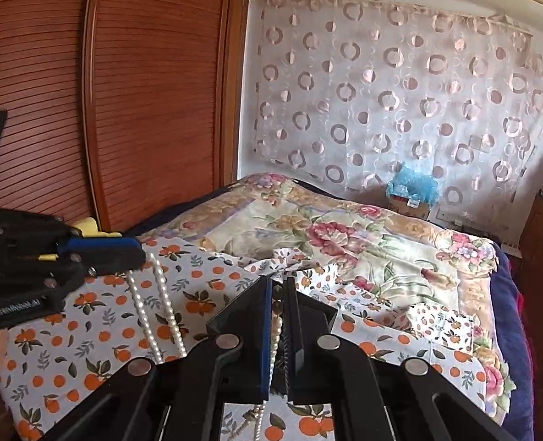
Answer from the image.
Work out which of point 93,154 and point 253,128 is closer to the camera. Answer: point 93,154
Point 294,42 — depth? A rough figure will do. Say it as you would aloud. Answer: one hundred eighty-six centimetres
Depth reading at point 289,91? A rough figure will do. Say it as you would aloud. Answer: two hundred five centimetres
Which of these is closer to the viewer: point 150,268 or point 518,213? Answer: point 150,268
please estimate depth for point 189,176
A rough figure will do. Say it as you would aloud. Answer: one hundred thirty centimetres
what is distance between point 253,128 and point 189,176
A rough figure will do. Say it as you would aloud. Answer: one hundred twenty-one centimetres
